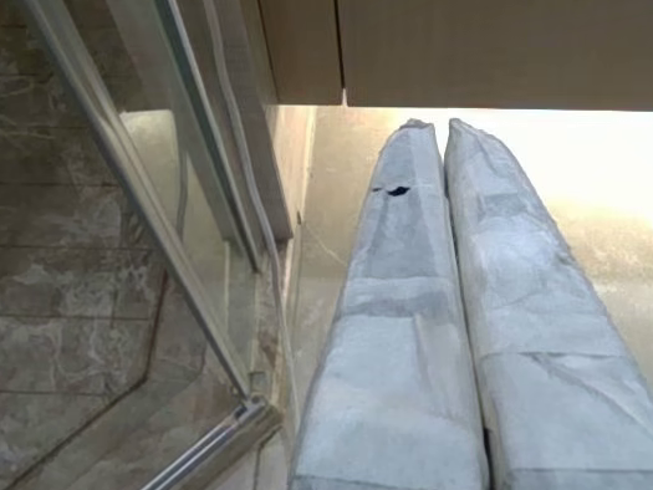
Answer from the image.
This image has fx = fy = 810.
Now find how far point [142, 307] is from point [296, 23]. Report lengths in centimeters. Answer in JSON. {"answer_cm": 34}
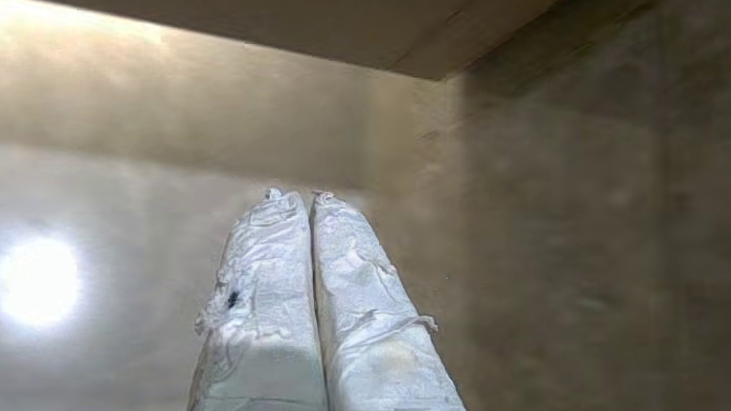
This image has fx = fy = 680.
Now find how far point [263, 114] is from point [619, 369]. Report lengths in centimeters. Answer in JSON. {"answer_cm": 50}
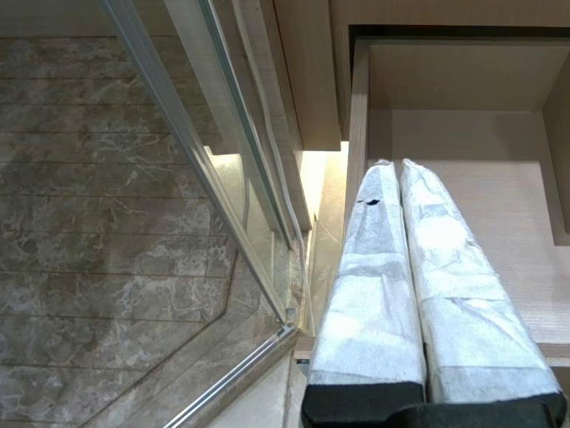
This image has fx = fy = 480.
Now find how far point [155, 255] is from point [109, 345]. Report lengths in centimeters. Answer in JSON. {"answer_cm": 15}
